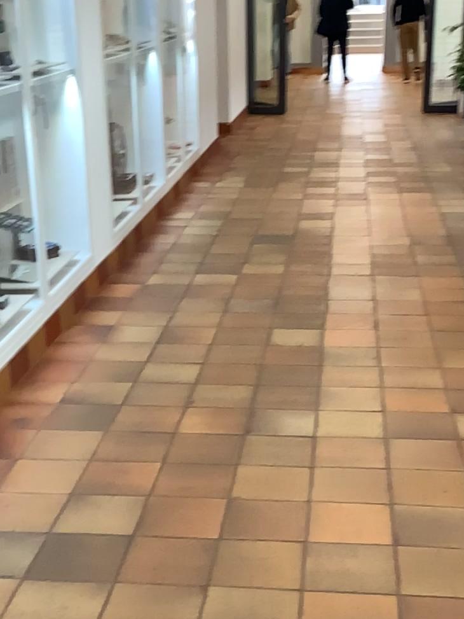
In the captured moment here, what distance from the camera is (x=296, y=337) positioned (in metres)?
4.59

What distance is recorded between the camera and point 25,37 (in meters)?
4.82

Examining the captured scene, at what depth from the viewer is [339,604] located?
2574 millimetres

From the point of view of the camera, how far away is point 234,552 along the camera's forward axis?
283 centimetres

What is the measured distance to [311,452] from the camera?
11.3 ft

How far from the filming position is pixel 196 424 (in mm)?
3687

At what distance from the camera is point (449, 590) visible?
262 centimetres

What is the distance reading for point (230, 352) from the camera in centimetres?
443

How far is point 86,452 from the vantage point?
11.4 feet
